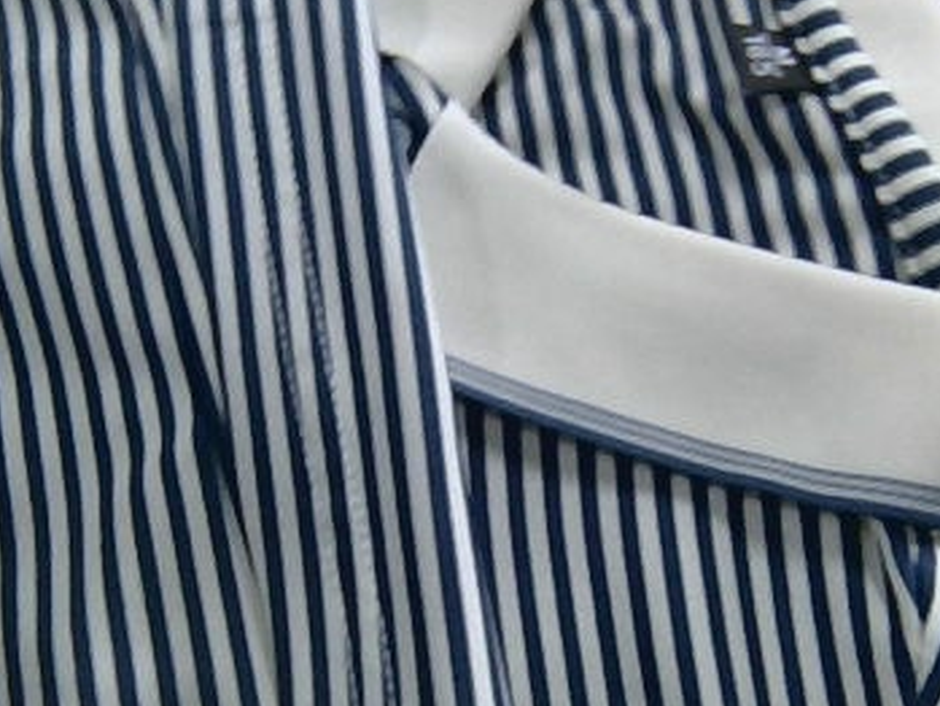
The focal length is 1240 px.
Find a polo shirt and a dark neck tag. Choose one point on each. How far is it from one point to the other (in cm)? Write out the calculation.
Polo shirt: at (267, 677), depth ≈ 20.4 cm
Dark neck tag: at (771, 66), depth ≈ 22.3 cm
Difference in the image plane ≈ 13.9 cm
Depth difference = 22.3 − 20.4 = 1.9 cm
Straight-line distance = √(difference in the image plane² + depth difference²) = √(13.9² + 1.9²) = 14.0 cm
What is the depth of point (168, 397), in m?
0.219
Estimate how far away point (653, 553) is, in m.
0.206
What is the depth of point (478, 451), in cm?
21.3
